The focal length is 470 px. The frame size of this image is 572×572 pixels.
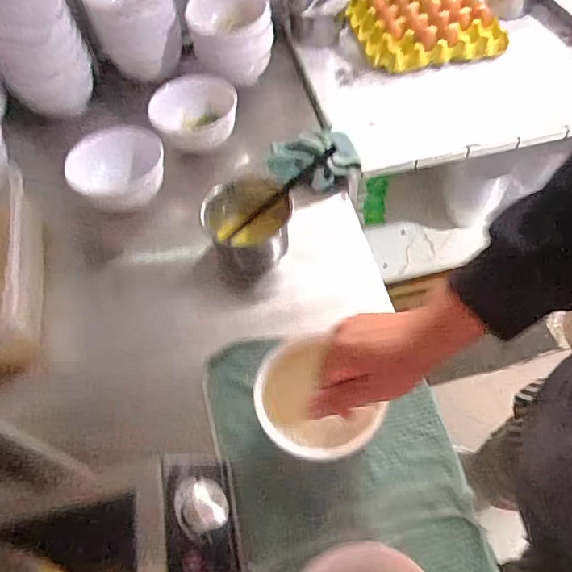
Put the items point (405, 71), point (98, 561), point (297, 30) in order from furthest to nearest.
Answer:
point (297, 30) → point (405, 71) → point (98, 561)

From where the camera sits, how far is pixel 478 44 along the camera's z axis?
984 mm

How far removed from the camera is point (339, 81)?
1005 mm

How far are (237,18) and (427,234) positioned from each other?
64.7cm

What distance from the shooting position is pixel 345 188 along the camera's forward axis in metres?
0.799

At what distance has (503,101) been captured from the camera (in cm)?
104.4

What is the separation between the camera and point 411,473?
533 millimetres

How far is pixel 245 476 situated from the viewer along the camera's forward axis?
1.845ft

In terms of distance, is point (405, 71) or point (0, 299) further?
point (405, 71)

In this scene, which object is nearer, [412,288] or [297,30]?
[297,30]

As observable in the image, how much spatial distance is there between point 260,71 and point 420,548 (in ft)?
2.939

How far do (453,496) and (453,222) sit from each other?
83.4 cm

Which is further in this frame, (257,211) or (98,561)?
(257,211)

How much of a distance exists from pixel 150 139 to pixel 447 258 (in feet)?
2.418

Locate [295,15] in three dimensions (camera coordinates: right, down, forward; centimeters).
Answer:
(2.7, -59.3, 108.4)

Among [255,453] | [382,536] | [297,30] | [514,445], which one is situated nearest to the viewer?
[382,536]

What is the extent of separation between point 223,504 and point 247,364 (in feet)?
0.698

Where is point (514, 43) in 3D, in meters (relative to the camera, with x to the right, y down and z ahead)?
(0.516, -0.544, 1.053)

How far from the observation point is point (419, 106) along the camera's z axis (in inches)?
42.06

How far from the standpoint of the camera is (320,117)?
1.069 metres

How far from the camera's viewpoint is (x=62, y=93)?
96.5 centimetres

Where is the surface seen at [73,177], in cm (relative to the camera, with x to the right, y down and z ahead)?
(-32.1, -16.4, 77.2)

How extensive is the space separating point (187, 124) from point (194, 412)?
51.5cm
